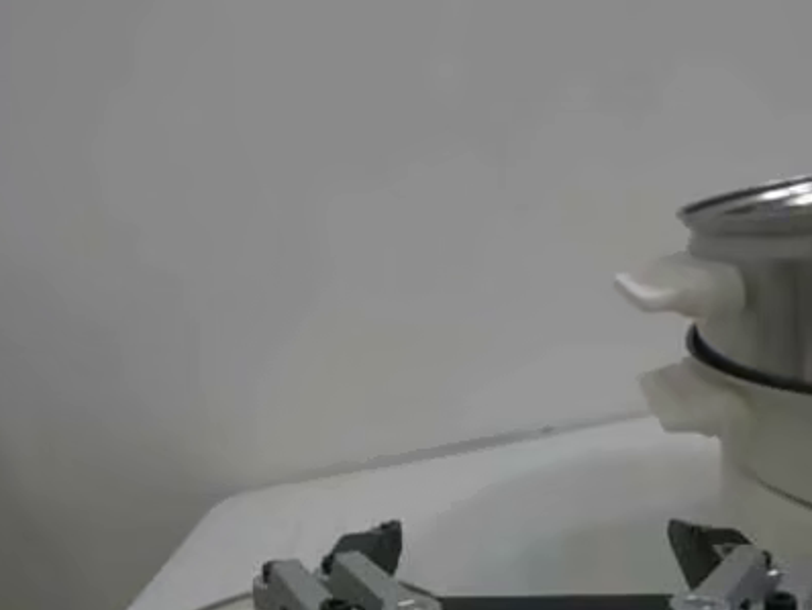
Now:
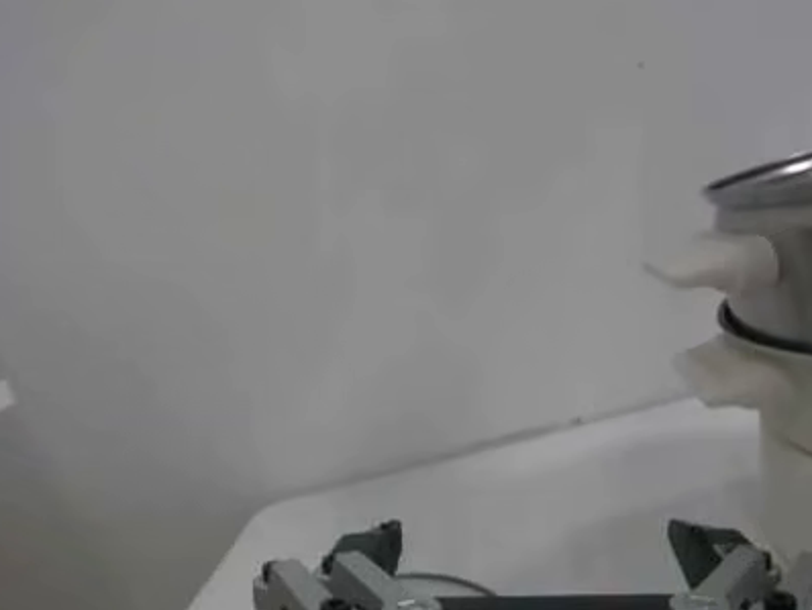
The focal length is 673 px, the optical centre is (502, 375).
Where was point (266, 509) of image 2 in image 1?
[221, 502]
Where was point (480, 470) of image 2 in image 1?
[442, 476]
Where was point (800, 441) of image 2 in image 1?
[758, 473]
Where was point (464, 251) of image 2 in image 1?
[440, 255]
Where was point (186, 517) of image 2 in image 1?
[138, 506]
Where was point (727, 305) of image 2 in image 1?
[696, 330]
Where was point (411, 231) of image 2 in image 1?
[387, 230]
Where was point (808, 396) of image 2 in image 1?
[769, 429]
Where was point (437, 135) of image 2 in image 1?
[420, 136]
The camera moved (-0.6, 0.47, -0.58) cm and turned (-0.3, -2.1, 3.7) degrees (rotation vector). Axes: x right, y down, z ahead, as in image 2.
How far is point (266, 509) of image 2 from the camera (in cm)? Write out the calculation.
Match in image 1: (221, 502)
Lens distortion: small
Corrected for the turn = (221, 502) rotated by (0.3, 2.1, -3.7) degrees = (258, 513)
Disparity in x = 258 − 266 = -8 px, too small to triangulate
Depth by eye ≈ 69.6 cm
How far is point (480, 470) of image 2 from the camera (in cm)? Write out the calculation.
Match in image 1: (442, 476)
Lens distortion: small
Corrected for the turn = (442, 476) rotated by (0.3, 2.1, -3.7) degrees = (473, 475)
Disparity in x = 473 − 480 = -7 px, too small to triangulate
Depth by eye ≈ 65.1 cm
